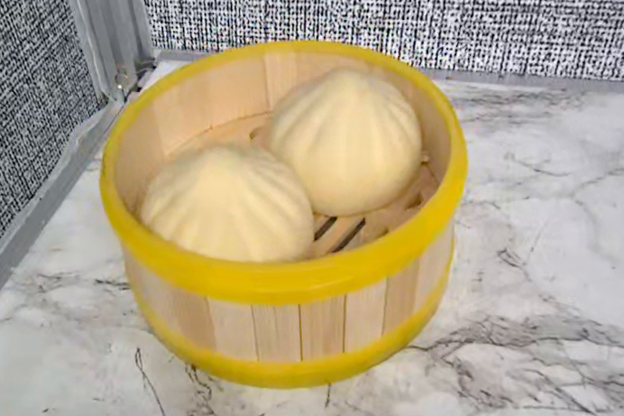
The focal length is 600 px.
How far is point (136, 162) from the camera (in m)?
0.28
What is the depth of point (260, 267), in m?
0.22
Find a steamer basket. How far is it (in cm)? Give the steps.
Pixel: (270, 323)
Endpoints: (125, 264), (466, 158)
Size in pixels = √((466 − 125)² + (264 − 158)²) = 357 px
Real size ≈ 14.2 cm
Distance = focal length × real size / size in pixels = 600 × 14.2 / 357 = 23.9 cm
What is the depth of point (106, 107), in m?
0.48
